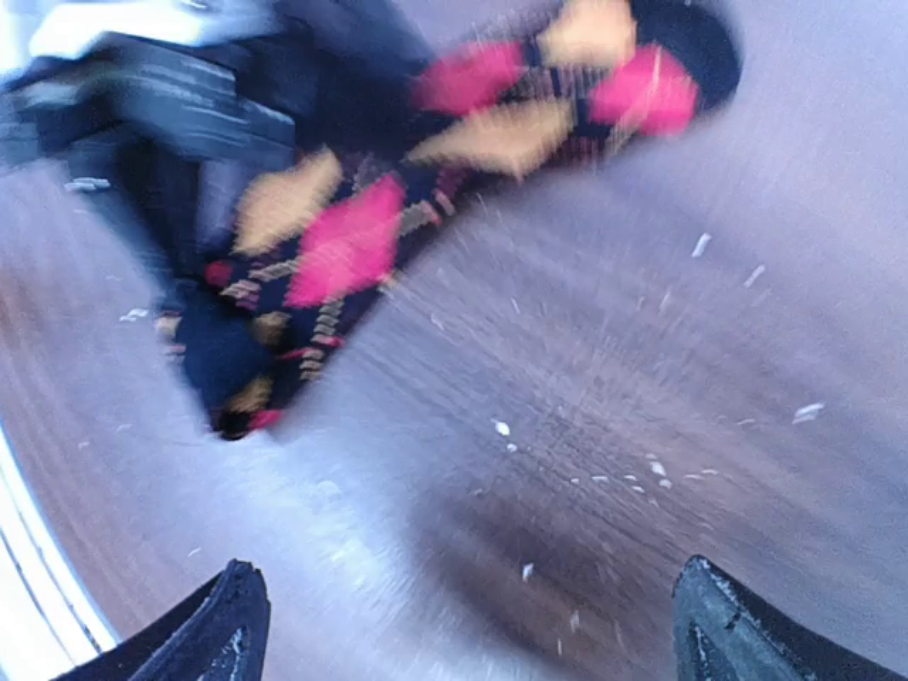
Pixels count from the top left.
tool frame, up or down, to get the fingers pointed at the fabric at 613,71 up
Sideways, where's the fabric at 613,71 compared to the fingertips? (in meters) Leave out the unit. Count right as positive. +0.058
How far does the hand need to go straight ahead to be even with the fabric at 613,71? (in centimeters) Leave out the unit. 13.0
